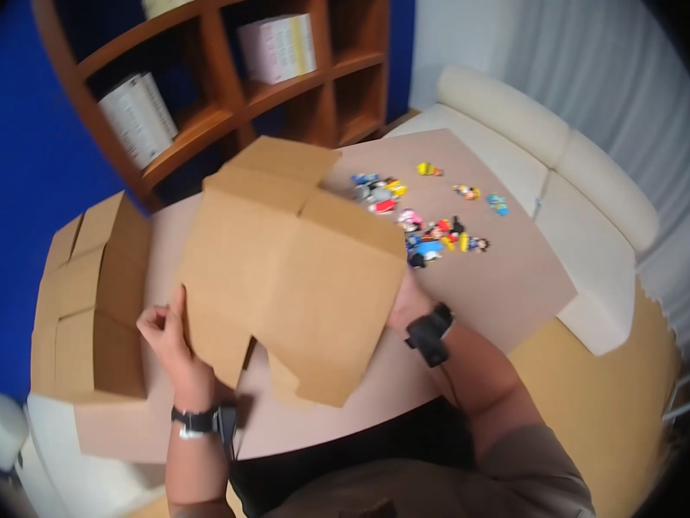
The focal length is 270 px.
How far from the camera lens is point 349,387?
1.042 feet

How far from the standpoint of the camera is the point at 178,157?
2.000 ft

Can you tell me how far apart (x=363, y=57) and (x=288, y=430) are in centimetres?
119.0

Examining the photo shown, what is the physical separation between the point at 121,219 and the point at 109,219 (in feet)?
0.10

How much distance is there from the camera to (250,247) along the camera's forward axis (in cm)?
29.8

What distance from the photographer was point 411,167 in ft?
2.07

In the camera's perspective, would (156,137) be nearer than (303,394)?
No

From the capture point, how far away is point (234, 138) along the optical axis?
0.72 meters

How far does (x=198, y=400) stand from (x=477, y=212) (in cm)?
64.8

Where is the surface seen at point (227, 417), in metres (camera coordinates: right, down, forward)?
(-0.167, 0.236, 0.308)

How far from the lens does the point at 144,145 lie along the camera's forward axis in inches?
20.82

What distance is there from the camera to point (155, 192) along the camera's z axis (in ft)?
1.98

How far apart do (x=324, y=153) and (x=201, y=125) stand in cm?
53.6

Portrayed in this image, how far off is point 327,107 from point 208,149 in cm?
49.3

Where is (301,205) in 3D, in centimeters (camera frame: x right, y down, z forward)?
(-5.1, -6.3, 30.5)

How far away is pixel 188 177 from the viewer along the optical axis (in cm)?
67.2

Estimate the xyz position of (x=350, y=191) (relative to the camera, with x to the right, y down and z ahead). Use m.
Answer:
(0.014, -0.152, 0.588)

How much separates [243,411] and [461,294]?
1.437 feet

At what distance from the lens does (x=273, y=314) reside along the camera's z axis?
11.41 inches

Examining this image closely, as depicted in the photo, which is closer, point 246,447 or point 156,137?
point 246,447
